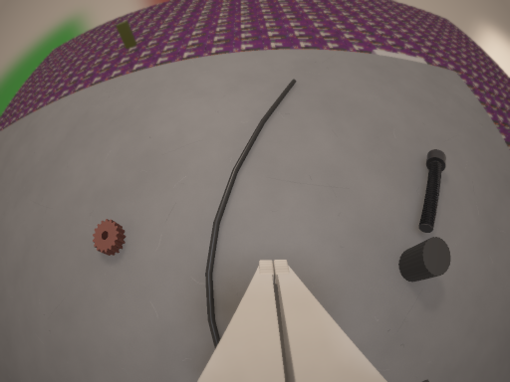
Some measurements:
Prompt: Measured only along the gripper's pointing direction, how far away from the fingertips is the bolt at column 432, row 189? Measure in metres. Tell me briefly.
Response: 0.017 m ahead.

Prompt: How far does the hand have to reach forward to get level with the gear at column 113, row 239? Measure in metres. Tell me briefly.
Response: The gear at column 113, row 239: 0.009 m.

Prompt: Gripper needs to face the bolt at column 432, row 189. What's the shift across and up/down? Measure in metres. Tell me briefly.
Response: 0.123 m to the right and 0.042 m up, roughly.

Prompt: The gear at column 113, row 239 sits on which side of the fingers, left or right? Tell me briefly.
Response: Should be left.

